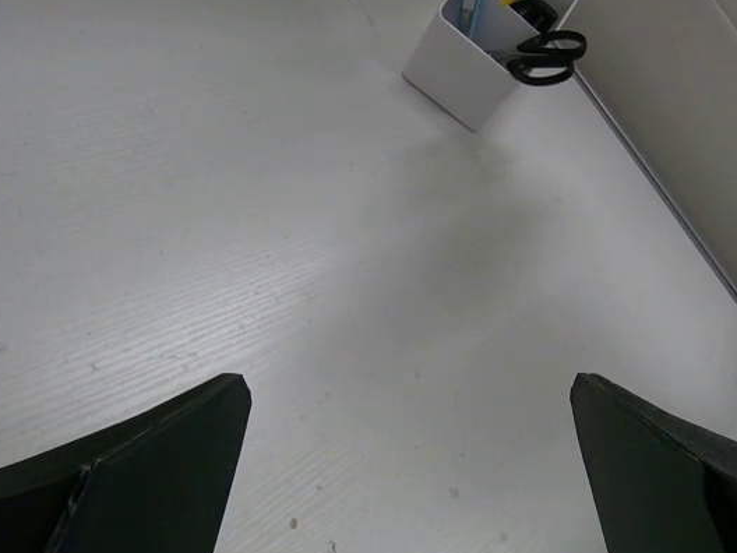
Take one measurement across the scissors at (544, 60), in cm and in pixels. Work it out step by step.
Real span ≈ 6.6 cm
Edge pixels: (511, 74), (586, 44)
Apparent span = √((586 − 511)² + (74 − 44)²) = 81 px
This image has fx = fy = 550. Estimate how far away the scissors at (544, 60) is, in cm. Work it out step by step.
Depth = focal length × real span ÷ apparent span = 550 × 6.6 ÷ 81 = 44.8 cm
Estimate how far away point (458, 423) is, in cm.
38.4
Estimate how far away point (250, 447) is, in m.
0.308
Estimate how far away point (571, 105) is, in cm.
64.2
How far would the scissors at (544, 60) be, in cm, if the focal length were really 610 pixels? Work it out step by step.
Depth = focal length × real span ÷ apparent span = 610 × 6.6 ÷ 81 = 49.7 cm
